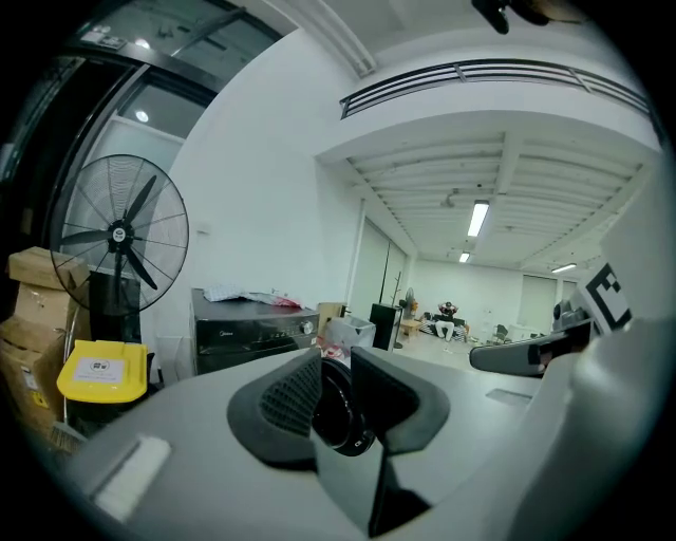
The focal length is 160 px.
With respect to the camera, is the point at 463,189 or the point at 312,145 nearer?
the point at 312,145

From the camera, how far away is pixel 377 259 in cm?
335.5

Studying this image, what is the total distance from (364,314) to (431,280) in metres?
3.569

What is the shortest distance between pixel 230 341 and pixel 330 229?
64.81 inches

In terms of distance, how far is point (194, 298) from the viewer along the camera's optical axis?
569mm

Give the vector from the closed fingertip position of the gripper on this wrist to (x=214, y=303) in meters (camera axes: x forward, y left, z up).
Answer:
(0.475, 0.536, -0.093)

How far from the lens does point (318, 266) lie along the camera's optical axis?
1.826 m

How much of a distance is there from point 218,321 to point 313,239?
1.373 m

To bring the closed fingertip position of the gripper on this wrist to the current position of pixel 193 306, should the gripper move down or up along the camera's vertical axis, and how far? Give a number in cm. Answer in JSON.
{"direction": "down", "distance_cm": 8.7}

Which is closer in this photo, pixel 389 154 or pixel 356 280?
pixel 389 154

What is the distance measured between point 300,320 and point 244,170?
3.973 ft

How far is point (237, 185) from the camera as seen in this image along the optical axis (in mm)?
1023

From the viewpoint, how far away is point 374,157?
5.726 ft

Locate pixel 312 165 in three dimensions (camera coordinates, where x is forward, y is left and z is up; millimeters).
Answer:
(1563, 273, 1156)

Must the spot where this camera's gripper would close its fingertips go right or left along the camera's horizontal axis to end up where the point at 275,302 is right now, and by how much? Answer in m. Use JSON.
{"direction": "left", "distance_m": 0.338}

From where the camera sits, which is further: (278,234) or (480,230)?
(480,230)

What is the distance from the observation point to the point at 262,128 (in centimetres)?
104.8

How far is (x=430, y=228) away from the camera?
3362mm

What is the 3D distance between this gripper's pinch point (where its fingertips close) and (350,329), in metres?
1.818

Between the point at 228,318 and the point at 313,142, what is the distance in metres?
1.926

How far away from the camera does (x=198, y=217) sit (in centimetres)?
85.2

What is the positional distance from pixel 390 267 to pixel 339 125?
3.363 meters

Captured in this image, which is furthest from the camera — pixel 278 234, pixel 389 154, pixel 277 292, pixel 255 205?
pixel 389 154

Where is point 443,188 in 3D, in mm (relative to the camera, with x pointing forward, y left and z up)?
(1901, -1529, 1175)

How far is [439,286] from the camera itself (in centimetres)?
502.9

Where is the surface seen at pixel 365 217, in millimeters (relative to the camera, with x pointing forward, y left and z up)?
(2804, -532, 969)

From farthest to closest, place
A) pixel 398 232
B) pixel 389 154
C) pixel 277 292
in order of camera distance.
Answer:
pixel 398 232
pixel 389 154
pixel 277 292
